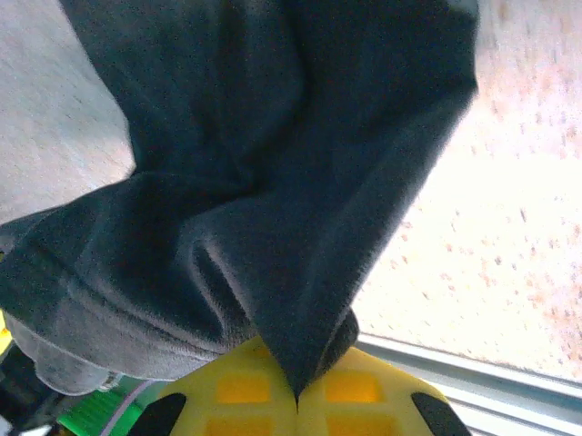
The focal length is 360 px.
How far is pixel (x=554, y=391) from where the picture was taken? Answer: Close to 20.7 centimetres.
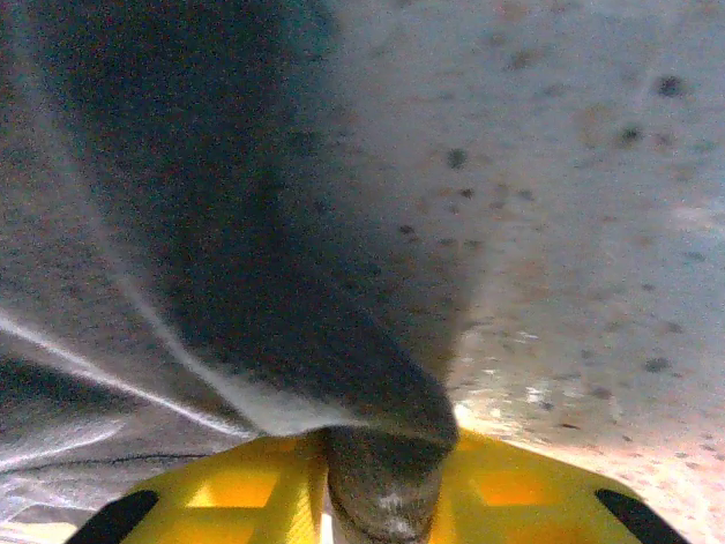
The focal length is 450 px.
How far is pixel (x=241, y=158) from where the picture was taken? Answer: Close to 5.5 centimetres.
